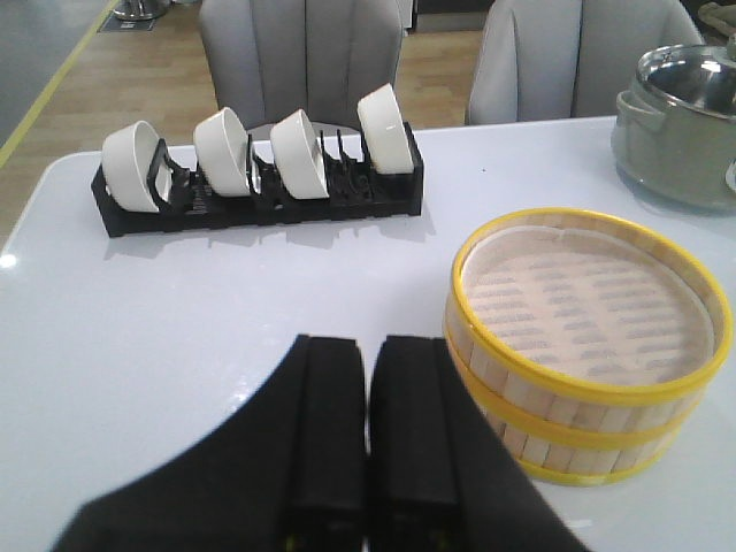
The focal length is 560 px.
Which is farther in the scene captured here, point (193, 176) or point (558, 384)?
point (193, 176)

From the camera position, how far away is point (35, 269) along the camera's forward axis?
67.2 centimetres

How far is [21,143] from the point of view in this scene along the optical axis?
2.579 meters

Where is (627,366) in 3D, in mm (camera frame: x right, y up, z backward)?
(204, -91, -448)

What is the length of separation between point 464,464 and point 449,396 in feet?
0.054

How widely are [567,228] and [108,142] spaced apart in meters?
0.535

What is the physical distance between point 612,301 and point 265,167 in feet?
1.606

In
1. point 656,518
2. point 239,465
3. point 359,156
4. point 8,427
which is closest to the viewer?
point 239,465

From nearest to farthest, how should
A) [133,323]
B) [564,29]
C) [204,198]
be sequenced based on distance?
1. [133,323]
2. [204,198]
3. [564,29]

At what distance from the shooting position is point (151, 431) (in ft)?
1.669

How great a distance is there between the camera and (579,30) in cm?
107.5

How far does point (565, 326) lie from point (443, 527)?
438mm

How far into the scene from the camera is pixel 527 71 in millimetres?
1061

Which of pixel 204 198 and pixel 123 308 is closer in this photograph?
pixel 123 308

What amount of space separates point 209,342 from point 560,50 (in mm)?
856

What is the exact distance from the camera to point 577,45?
1.083m

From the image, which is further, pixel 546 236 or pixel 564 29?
pixel 564 29

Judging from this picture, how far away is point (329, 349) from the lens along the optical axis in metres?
0.107

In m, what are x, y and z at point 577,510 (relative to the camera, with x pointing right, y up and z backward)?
(0.167, -0.208, -0.455)

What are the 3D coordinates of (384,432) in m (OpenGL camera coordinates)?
(0.002, -0.027, -0.085)

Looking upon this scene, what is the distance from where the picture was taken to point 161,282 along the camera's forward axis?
656 millimetres

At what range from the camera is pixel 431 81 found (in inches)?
121.65

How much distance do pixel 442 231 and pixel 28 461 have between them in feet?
1.647
